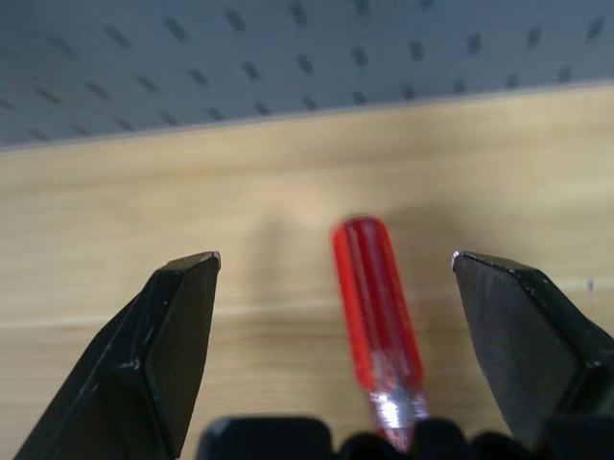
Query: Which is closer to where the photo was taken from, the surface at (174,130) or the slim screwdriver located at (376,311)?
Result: The closer one is the slim screwdriver located at (376,311).
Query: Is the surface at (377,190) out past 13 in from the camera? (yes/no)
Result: No
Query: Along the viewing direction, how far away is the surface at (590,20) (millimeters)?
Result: Close to 130 mm.
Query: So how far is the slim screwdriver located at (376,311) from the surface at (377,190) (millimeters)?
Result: Straight line: 54 mm.
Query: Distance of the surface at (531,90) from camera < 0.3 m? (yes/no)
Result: Yes
